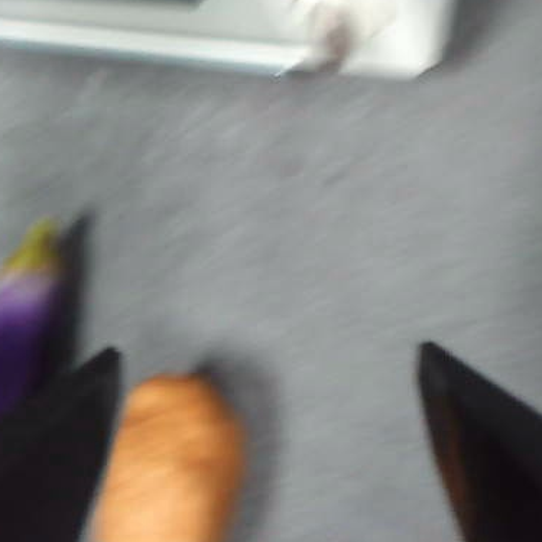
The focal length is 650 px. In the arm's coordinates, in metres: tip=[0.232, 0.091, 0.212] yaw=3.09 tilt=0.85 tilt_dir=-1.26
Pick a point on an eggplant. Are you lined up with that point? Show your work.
Eggplant: pixel (13, 343)
Going straight down, the gripper lands at: (424, 437)
Offset right in the image ~ -0.201 m
Offset up in the image ~ 0.047 m
Image right, in the arm's axes = (cos(yaw), sin(yaw)) = (cos(3.09), sin(3.09)) = (-0.999, 0.052)
Image up, in the arm's axes = (-sin(yaw), cos(yaw)) = (-0.052, -0.999)
Move = offset right * image right + offset up * image up = -0.201 * (-0.999, 0.052) + 0.047 * (-0.052, -0.999) = (0.198, -0.057) m
New position = tip + move = (0.232, 0.091) + (0.198, -0.057) = (0.430, 0.034) m
Length of the move = sqrt(0.198**2 + (-0.057)**2) = 0.206 m
Lined up (within 0.02 m)? 0.206 >= 0.02, so no
